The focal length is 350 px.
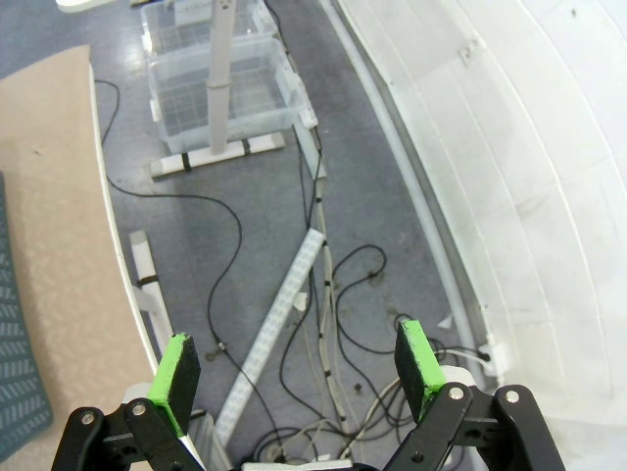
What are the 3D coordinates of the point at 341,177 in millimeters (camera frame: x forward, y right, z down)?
(1337, 105, -260)

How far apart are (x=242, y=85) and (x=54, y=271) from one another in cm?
124.9

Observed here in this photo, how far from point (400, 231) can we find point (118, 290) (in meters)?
1.185

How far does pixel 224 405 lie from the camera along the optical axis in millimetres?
1048

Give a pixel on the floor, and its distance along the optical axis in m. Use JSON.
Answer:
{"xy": [328, 147], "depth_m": 1.353}

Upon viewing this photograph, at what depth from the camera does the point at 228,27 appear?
63.4 centimetres

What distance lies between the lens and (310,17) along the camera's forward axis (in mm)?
1496

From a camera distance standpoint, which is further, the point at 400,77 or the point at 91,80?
the point at 400,77

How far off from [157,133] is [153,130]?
22 mm

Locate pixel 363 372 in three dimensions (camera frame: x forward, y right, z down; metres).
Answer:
(1.200, 0.178, 0.450)

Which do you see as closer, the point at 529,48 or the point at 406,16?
the point at 529,48

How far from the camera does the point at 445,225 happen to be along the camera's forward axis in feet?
4.409

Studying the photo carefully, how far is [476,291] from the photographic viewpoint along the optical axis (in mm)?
1279

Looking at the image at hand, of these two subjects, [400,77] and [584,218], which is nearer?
[584,218]

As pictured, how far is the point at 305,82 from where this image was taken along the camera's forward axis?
1395 mm

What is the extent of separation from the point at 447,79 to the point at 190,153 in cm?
94.1

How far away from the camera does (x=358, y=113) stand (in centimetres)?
142.2

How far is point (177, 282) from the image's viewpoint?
1.112 metres
